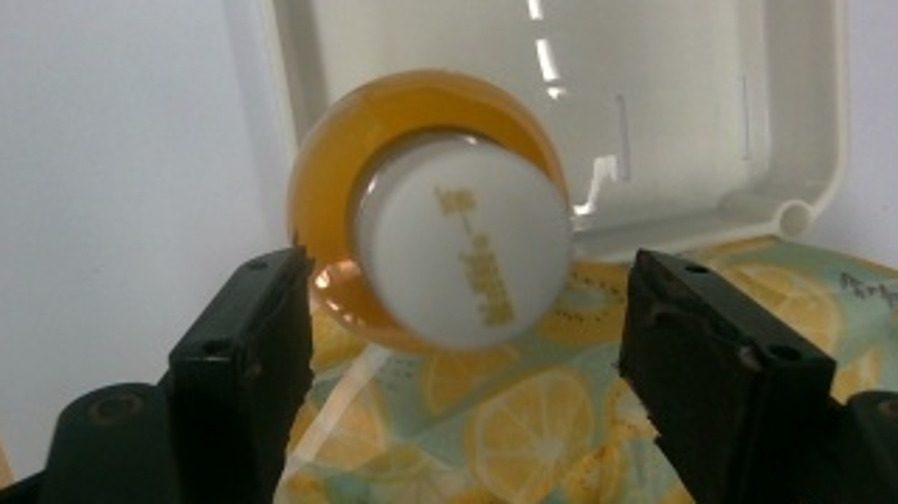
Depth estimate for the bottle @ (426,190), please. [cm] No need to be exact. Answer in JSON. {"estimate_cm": 9}
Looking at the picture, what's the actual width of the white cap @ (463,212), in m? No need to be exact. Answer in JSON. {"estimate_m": 0.03}
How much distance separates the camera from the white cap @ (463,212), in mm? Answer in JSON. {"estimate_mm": 86}
